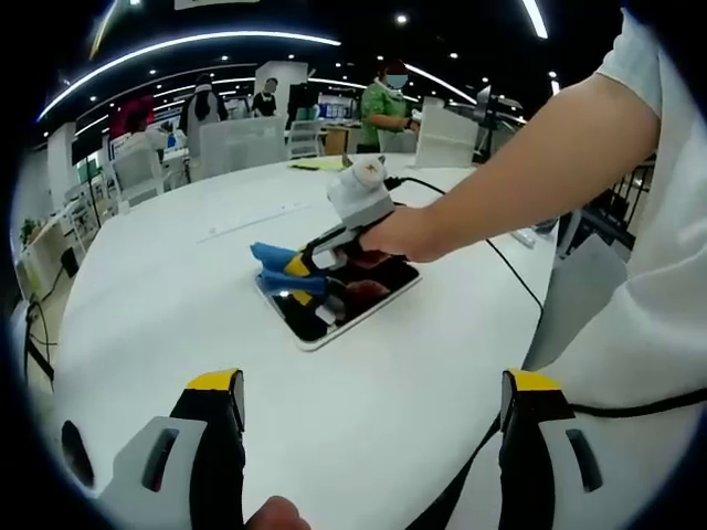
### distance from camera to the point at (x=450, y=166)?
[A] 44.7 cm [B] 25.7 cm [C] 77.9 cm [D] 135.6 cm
[D]

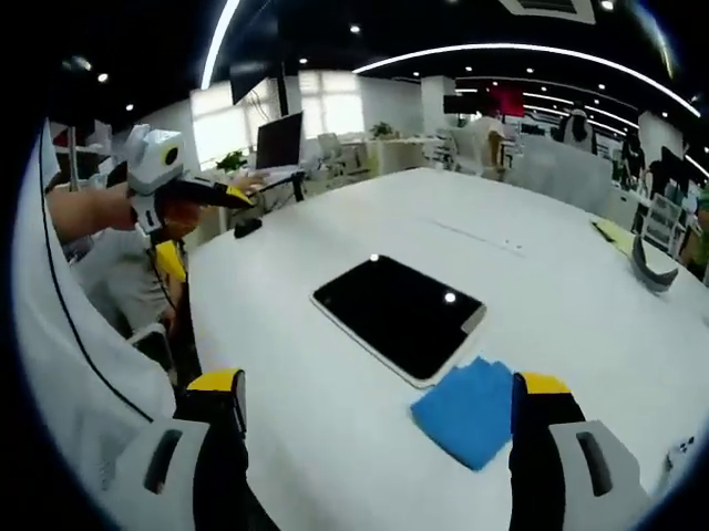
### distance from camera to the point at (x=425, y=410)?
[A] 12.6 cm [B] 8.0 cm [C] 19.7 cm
[C]

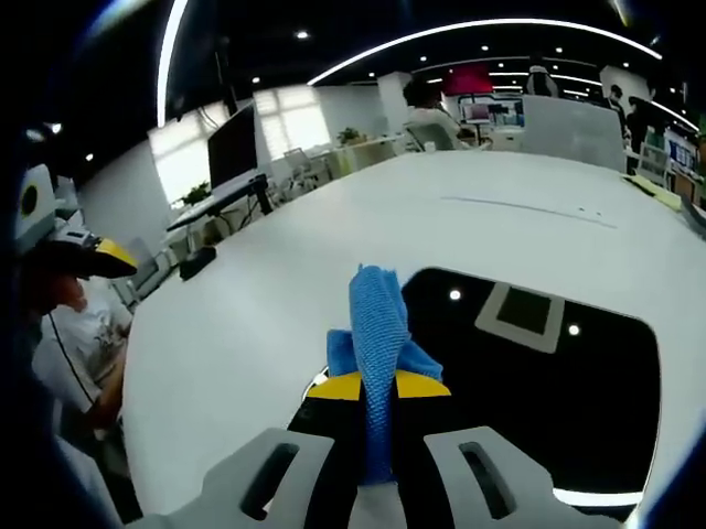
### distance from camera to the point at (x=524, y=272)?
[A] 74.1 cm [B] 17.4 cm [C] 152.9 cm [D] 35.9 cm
[B]

